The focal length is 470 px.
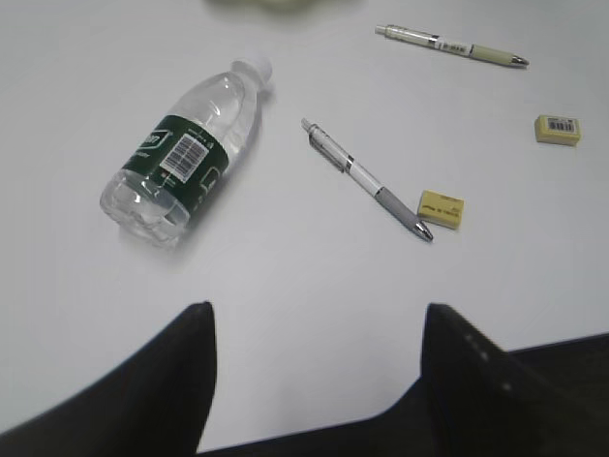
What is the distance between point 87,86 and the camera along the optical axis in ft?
1.40

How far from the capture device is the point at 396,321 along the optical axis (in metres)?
0.34

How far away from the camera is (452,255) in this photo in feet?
1.19

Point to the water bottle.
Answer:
(186, 151)

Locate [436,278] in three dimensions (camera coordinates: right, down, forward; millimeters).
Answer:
(97, 37, 353)

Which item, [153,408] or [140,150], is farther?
[140,150]

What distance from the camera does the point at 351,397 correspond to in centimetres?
31.6

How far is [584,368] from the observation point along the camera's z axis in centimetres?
33.1

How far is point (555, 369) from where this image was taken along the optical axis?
1.083 feet

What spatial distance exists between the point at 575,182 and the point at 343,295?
0.22 metres

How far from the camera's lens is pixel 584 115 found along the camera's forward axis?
1.389ft

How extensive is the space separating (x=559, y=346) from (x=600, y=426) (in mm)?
301

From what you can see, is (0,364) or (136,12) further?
(136,12)

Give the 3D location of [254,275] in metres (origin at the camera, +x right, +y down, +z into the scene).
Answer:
(-0.037, 0.034, 0.351)

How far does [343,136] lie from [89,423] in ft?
1.18

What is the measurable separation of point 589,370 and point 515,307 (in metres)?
0.06

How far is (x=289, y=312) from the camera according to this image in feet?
1.11

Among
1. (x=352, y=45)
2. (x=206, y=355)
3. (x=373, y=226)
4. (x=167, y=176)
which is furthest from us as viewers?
(x=352, y=45)
